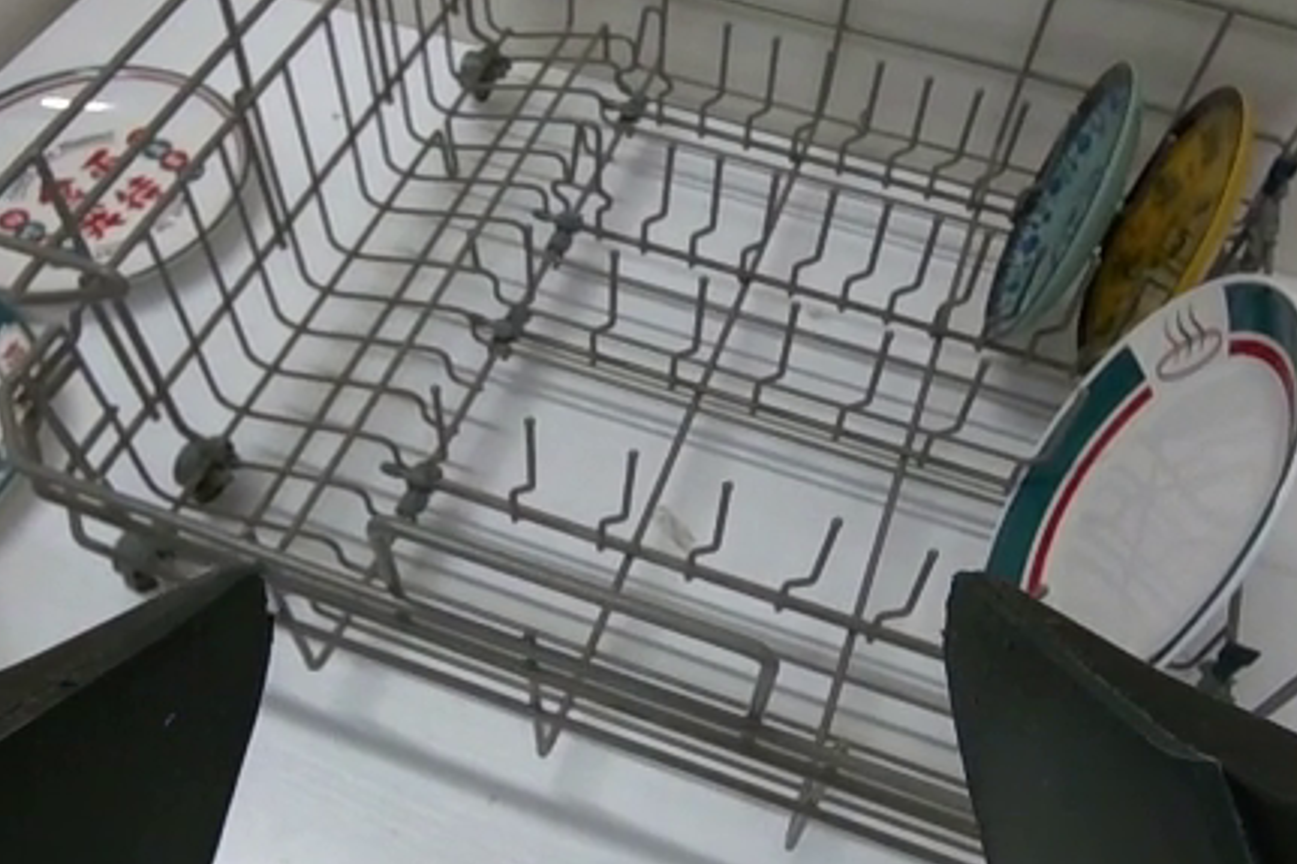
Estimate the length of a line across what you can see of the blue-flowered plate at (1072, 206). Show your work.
Real size ≈ 14.5 cm
Opposite edges: (996, 339), (1136, 83)
Size in pixels = √((1136 − 996)² + (339 − 83)²) = 292 px
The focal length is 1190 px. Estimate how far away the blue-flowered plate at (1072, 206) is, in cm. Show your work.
Distance from the camera = focal length × real size ÷ size in pixels = 1190 × 14.5 ÷ 292 = 59.1 cm
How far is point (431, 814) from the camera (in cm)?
51.7
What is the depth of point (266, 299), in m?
0.677
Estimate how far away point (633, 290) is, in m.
0.672
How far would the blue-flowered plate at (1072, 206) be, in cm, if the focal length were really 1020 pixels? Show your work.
Distance from the camera = focal length × real size ÷ size in pixels = 1020 × 14.5 ÷ 292 = 50.7 cm
